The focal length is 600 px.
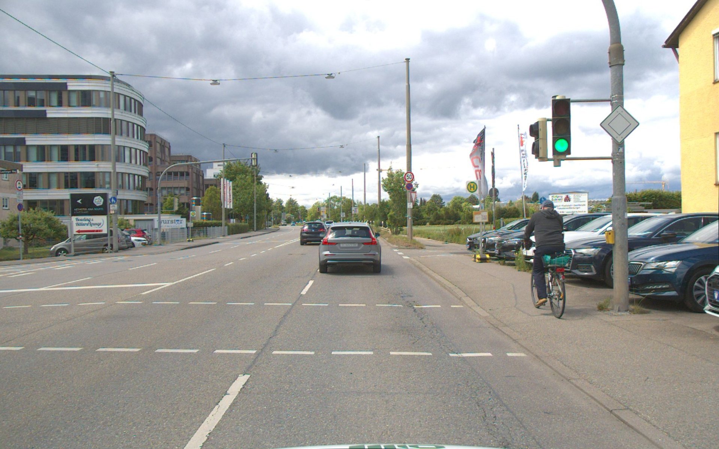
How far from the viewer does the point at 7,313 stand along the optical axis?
10.7 m

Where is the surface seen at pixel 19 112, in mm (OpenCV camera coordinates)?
(-45624, -13714, 79827)

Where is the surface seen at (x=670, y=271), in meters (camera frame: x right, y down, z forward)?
(4.65, 0.74, 9.20)

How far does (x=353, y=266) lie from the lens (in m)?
17.0

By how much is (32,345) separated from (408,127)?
1181 inches

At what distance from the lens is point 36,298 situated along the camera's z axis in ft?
43.7

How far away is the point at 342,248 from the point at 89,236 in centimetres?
2425

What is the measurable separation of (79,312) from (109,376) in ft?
15.8

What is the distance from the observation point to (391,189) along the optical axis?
148 ft

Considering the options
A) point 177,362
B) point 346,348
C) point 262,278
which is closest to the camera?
point 177,362

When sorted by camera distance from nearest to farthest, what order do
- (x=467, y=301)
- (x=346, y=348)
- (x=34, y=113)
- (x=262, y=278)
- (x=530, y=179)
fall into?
(x=346, y=348), (x=467, y=301), (x=262, y=278), (x=530, y=179), (x=34, y=113)

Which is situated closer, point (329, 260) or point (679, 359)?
point (679, 359)

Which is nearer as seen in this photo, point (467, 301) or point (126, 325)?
point (126, 325)

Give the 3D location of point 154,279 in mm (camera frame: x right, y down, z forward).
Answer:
(-5900, 1569, 16927)

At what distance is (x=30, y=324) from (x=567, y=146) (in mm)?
8480

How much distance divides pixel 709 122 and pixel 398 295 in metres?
14.9

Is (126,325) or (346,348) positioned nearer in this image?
(346,348)

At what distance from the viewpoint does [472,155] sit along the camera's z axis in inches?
955

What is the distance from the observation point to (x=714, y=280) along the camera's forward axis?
7536 mm

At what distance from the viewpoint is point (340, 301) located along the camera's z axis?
1196 cm

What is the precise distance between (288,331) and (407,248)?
25336 mm

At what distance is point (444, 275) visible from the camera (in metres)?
16.1

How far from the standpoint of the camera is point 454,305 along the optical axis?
1152 centimetres
